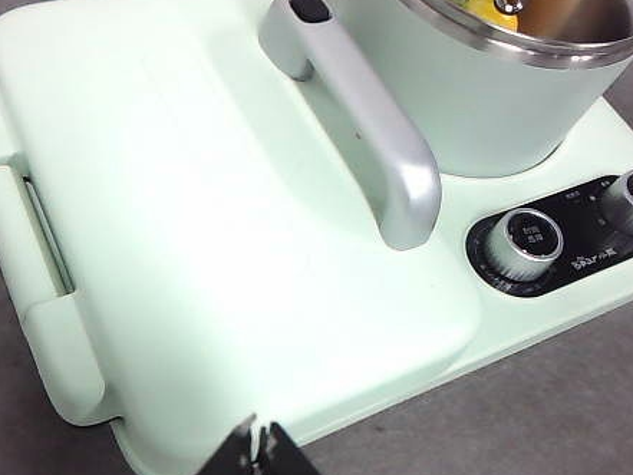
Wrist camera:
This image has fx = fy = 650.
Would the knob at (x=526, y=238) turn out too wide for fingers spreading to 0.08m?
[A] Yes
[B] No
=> B
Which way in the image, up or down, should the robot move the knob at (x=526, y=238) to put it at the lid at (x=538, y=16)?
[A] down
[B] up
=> B
